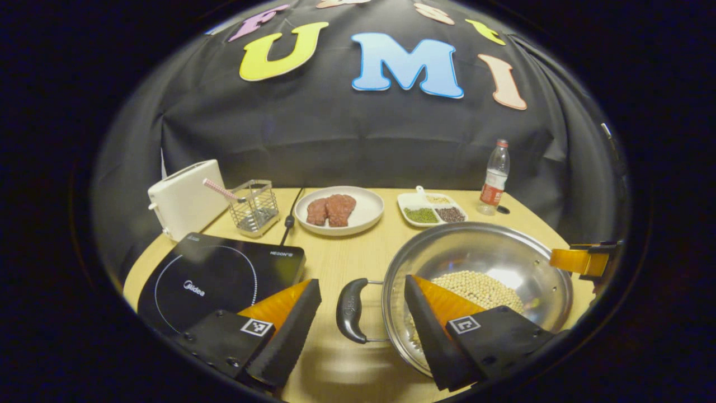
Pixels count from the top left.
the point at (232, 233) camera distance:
0.371 m.
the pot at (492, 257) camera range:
0.229 m.
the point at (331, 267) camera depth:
0.294 m.
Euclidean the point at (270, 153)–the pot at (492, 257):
0.691 m.
